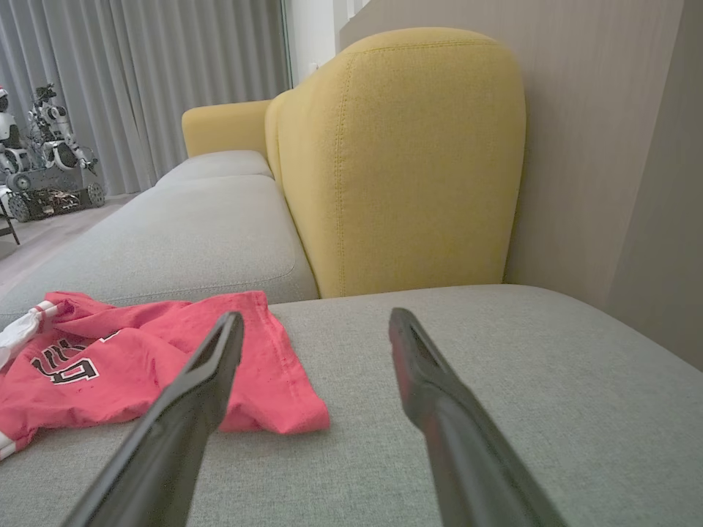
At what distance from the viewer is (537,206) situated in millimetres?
585

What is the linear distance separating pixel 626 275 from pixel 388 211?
30.6cm

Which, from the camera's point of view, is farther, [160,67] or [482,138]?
[160,67]

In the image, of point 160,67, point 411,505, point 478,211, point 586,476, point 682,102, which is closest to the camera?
point 411,505

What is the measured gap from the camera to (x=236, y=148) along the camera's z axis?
2.66 metres

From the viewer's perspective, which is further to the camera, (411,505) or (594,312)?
(594,312)

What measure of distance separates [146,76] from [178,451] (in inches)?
153.11

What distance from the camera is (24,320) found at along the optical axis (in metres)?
0.30

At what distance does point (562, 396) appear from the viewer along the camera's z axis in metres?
0.28

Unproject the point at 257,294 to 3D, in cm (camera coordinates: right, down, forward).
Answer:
(-10.4, 3.4, 38.8)

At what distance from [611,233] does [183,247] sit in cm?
65.8

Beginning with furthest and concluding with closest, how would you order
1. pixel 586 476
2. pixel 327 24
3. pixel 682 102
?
pixel 327 24, pixel 682 102, pixel 586 476

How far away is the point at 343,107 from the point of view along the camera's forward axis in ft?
1.63

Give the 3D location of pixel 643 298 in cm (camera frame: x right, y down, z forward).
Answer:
(37.6, 4.7, 49.8)

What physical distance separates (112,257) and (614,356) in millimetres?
742

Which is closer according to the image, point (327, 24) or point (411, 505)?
point (411, 505)

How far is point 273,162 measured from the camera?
1768mm

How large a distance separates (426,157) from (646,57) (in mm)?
243

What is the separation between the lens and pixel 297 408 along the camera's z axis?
0.24 metres

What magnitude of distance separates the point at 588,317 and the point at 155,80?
375.2 cm

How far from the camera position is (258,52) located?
3.26m

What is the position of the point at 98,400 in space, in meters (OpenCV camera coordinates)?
(-0.197, 0.106, 0.253)

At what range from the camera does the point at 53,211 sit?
103.82 inches
